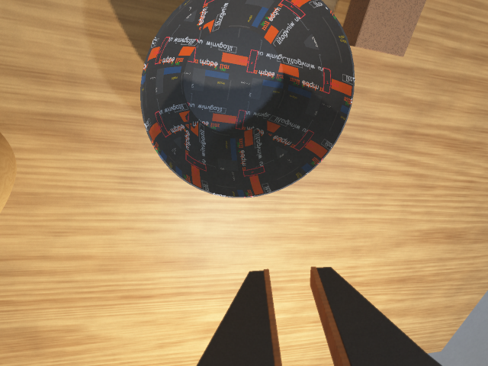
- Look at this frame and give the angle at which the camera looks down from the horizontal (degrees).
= 57
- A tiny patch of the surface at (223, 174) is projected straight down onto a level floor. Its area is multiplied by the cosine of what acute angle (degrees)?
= 69
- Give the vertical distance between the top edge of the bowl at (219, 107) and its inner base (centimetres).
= 7.8
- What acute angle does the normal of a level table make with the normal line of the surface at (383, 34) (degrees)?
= 0
